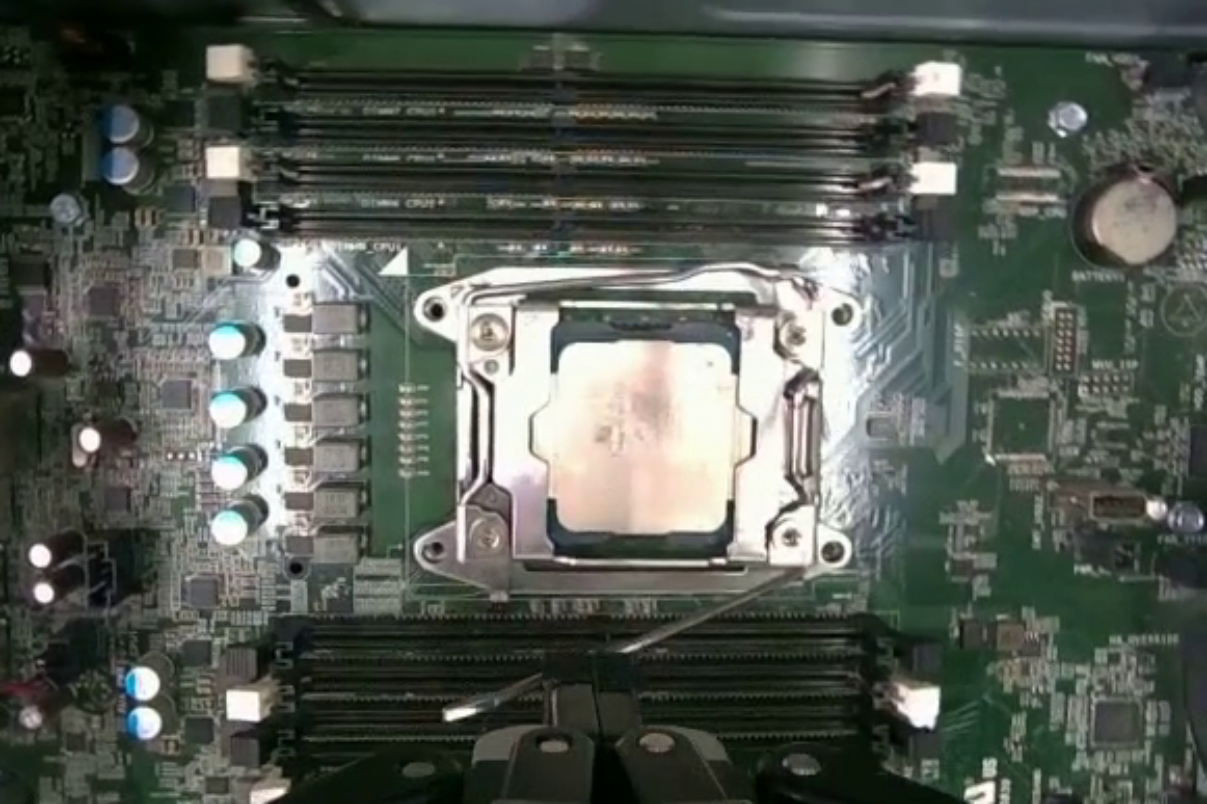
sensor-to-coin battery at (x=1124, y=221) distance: 19 centimeters
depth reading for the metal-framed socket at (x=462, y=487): 19 centimeters
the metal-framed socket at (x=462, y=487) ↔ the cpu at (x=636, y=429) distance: 4 centimeters
